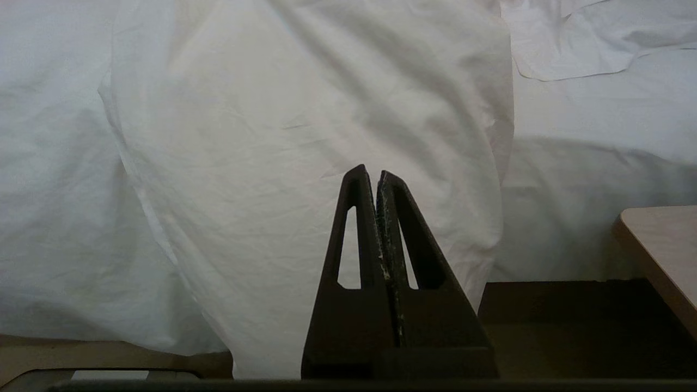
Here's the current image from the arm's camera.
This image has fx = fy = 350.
Question: Please tell me the depth of point (68,216) as seen from the camera.
1: 31.7 cm
2: 111.3 cm
3: 208.7 cm
4: 59.4 cm
Answer: 1

Question: Please tell me the depth of point (24,219) as seen from the camera.
1: 63.5 cm
2: 31.1 cm
Answer: 2

Question: Please tell me the depth of point (445,105) as seen from the camera.
1: 15.7 cm
2: 77.5 cm
3: 45.5 cm
4: 26.7 cm
Answer: 4

Question: Please tell me the depth of point (533,122) as seen from the camera.
1: 15.9 cm
2: 10.7 cm
3: 35.1 cm
4: 23.6 cm
Answer: 3

Question: Please tell me the depth of point (190,263) as seen from the camera.
1: 27.9 cm
2: 51.0 cm
3: 93.5 cm
Answer: 1

Question: Please tell me the depth of point (581,302) as seen from the camera.
1: 134.9 cm
2: 70.4 cm
Answer: 2

Question: How far do you reckon point (24,219) is from point (190,263)?
1: 8.2 cm
2: 17.0 cm
Answer: 2

